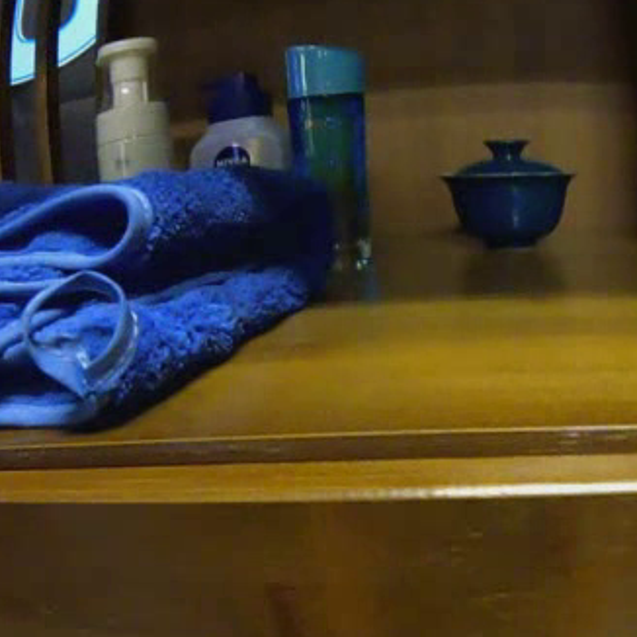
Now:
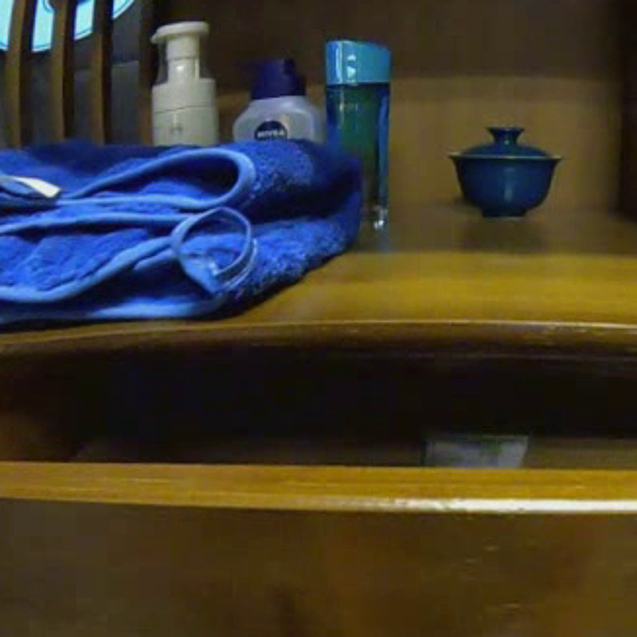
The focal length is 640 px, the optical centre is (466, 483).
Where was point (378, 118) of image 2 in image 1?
[352, 136]
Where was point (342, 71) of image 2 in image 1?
[304, 82]
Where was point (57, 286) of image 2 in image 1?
out of view
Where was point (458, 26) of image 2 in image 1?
[447, 31]
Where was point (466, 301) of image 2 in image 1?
[442, 386]
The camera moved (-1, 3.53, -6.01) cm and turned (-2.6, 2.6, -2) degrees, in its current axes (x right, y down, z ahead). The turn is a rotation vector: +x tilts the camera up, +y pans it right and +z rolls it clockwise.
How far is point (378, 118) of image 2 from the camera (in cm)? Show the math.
Same point in image 1: (352, 136)
Lens distortion: too large to triangulate
Depth ≈ 32.5 cm
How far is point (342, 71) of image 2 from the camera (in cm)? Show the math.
Same point in image 1: (304, 82)
Lens distortion: too large to triangulate
Depth ≈ 29.3 cm
